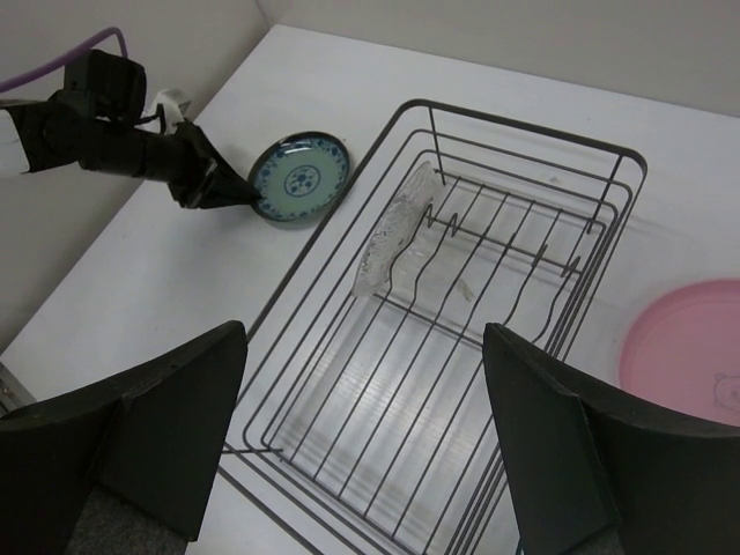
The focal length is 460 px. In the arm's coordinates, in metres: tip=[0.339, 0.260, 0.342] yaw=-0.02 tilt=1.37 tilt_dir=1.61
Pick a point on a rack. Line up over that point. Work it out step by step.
Rack: pixel (363, 419)
Where the gripper would land: (472, 450)
Offset right in the picture ≈ -0.108 m
Offset up in the picture ≈ 0.034 m
Picture right, in the arm's axes = (cos(yaw), sin(yaw)) = (cos(-0.02), sin(-0.02)) = (1.000, -0.020)
Picture up, in the arm's axes = (-sin(yaw), cos(yaw)) = (0.020, 1.000)
Move = offset right × picture right + offset up × picture up = -0.108 × (1.000, -0.020) + 0.034 × (0.020, 1.000) = (-0.107, 0.036) m
Goal = tip + move = (0.339, 0.260) + (-0.107, 0.036) = (0.232, 0.296) m
Length of the move = √((-0.107)² + 0.036²) = 0.113 m
Lined up already (within 0.02 m)? 0.113 ≥ 0.02, so no
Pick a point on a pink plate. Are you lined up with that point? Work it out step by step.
Pink plate: pixel (679, 361)
Where the gripper would land: (472, 450)
Offset right in the picture ≈ 0.190 m
Offset up in the picture ≈ 0.069 m
Picture right, in the arm's axes = (cos(yaw), sin(yaw)) = (cos(-0.02), sin(-0.02)) = (1.000, -0.020)
Picture up, in the arm's axes = (-sin(yaw), cos(yaw)) = (0.020, 1.000)
Move = offset right × picture right + offset up × picture up = 0.190 × (1.000, -0.020) + 0.069 × (0.020, 1.000) = (0.191, 0.065) m
Goal = tip + move = (0.339, 0.260) + (0.191, 0.065) = (0.530, 0.325) m
Length of the move = √(0.191² + 0.065²) = 0.202 m
Lined up (within 0.02 m)? 0.202 ≥ 0.02, so no
